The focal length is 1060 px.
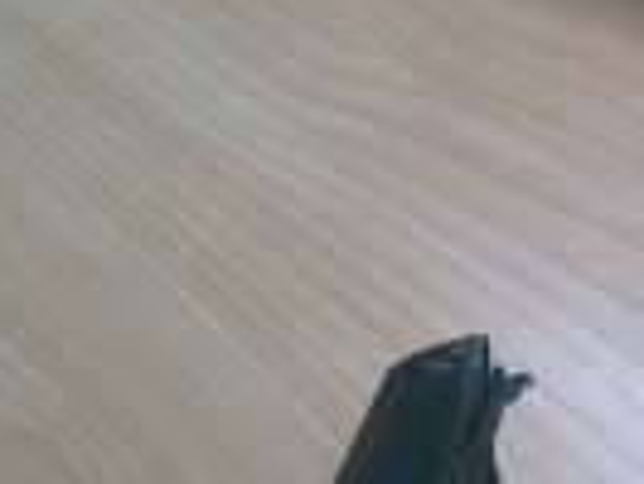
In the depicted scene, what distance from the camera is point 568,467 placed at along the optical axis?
18.4 centimetres

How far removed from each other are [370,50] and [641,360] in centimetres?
12.6

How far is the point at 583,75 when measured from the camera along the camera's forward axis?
24.5cm

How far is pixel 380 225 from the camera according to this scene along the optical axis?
244mm

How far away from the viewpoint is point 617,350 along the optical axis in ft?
0.638

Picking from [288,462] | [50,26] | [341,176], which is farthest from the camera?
[50,26]

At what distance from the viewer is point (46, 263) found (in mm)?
288

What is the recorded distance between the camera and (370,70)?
0.280 metres

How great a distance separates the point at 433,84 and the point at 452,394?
7.19 inches

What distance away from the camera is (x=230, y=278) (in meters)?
0.256

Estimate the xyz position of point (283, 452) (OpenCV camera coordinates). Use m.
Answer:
(-0.007, 0.042, 0.216)

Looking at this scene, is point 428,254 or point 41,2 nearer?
point 428,254

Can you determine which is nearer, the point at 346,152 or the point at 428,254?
the point at 428,254

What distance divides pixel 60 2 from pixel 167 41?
0.056 m

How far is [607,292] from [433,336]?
0.037 meters

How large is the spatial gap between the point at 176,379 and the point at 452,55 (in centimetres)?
10.3

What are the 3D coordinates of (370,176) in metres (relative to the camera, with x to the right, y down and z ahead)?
(0.012, -0.015, 0.255)

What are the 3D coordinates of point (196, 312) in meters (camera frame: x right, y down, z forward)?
(-0.027, 0.016, 0.253)

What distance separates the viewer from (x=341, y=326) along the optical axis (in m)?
0.230

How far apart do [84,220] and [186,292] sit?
1.83 inches

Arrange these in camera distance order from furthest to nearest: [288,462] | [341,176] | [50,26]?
[50,26] > [341,176] > [288,462]

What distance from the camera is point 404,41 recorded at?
0.922ft
